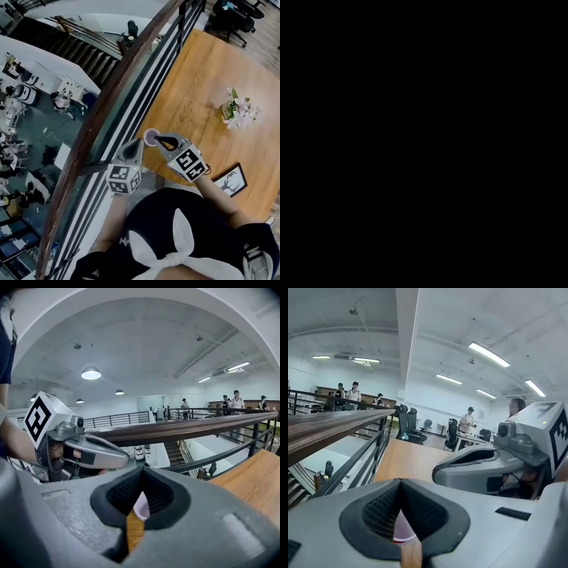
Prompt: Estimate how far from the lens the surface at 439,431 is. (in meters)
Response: 6.01

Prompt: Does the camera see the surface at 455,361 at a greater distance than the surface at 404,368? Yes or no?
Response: yes

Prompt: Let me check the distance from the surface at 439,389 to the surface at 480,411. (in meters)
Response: 2.74

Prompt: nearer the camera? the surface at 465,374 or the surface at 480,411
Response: surface at 465,374

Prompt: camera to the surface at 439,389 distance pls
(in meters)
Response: 5.84

